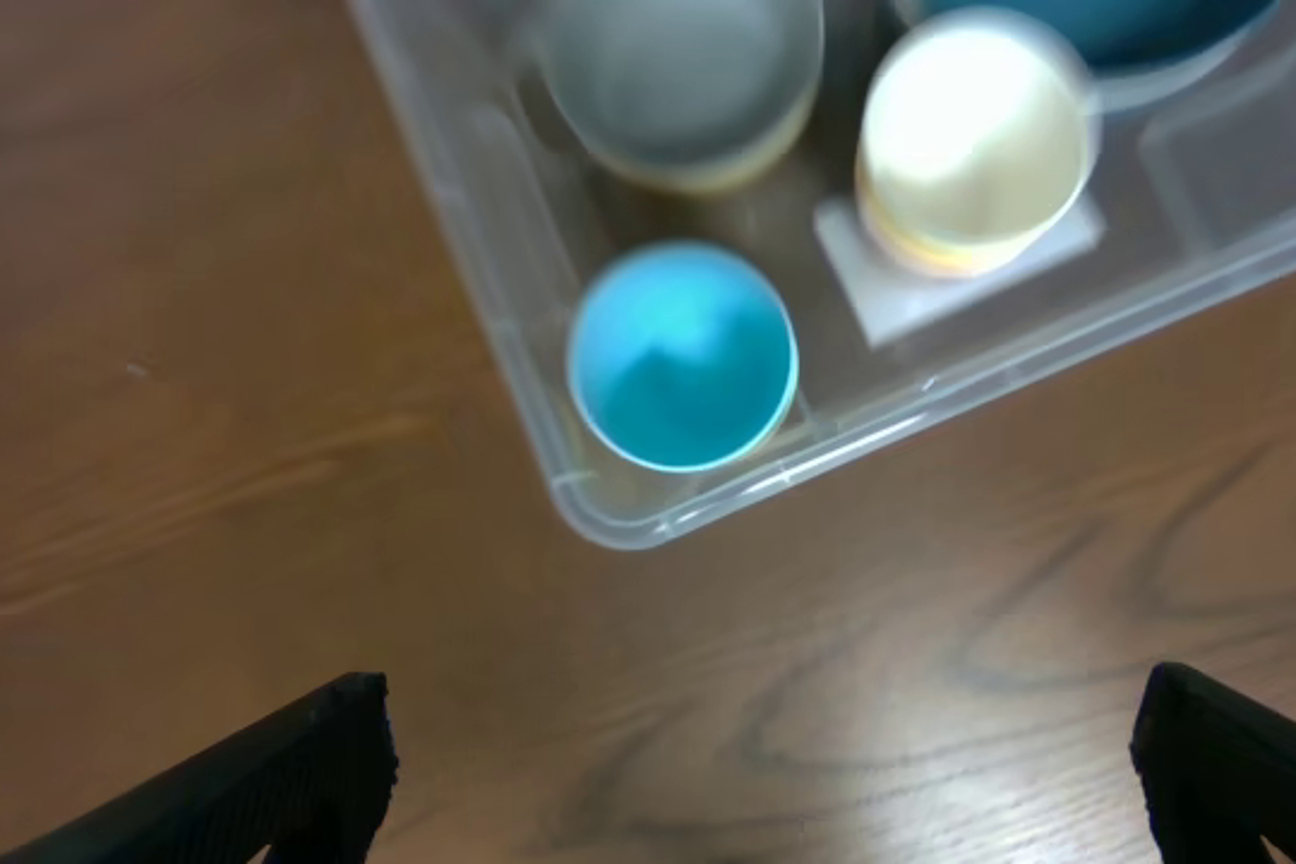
Give your best guess for how wide the light blue cup near x=685, y=356 is. [mm] Roughly is fine. Leave out the unit.
=> 77
So how far away from us is the light blue cup near x=685, y=356 in this picture? [mm] Roughly is fine. Leave out the unit.
=> 311
